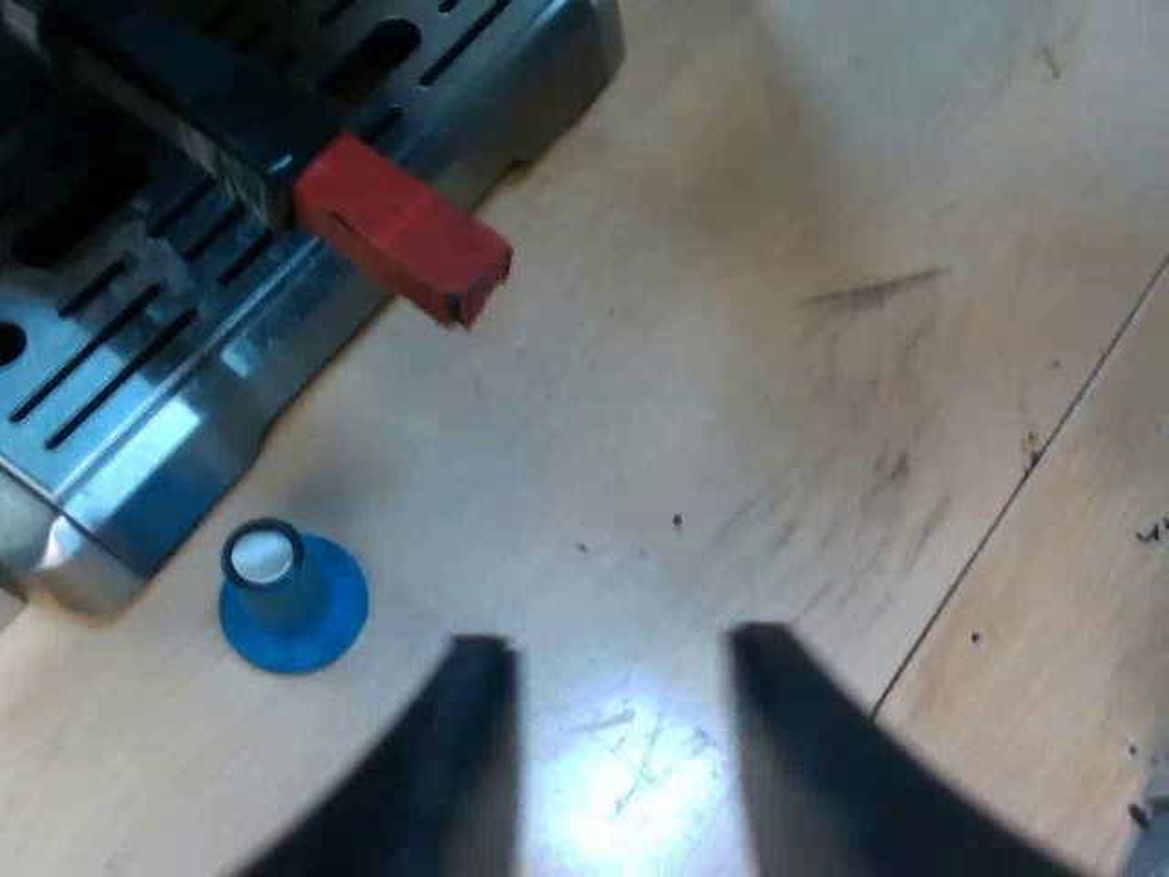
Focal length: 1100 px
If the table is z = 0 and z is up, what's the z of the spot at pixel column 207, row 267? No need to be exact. 2 inches
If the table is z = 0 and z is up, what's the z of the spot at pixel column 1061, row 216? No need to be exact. 0 inches
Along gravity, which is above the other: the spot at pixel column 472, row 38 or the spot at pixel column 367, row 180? The spot at pixel column 367, row 180
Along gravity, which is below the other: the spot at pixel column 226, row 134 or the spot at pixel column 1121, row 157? The spot at pixel column 1121, row 157
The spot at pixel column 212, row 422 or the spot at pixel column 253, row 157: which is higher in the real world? The spot at pixel column 253, row 157
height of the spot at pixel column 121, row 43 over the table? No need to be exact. 8 inches
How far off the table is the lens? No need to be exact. 16 inches
